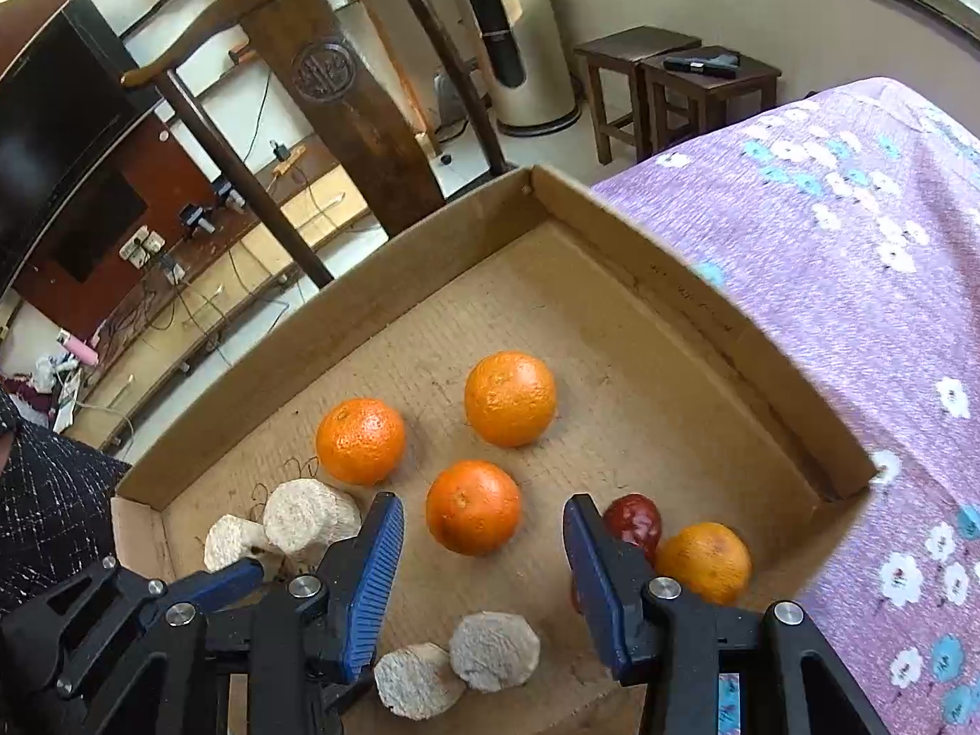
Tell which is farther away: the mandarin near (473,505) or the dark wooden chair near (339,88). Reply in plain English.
The more distant is the dark wooden chair.
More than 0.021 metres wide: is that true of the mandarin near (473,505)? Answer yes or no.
yes
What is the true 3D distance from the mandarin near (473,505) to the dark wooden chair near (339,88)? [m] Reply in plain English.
Close to 0.610 metres.
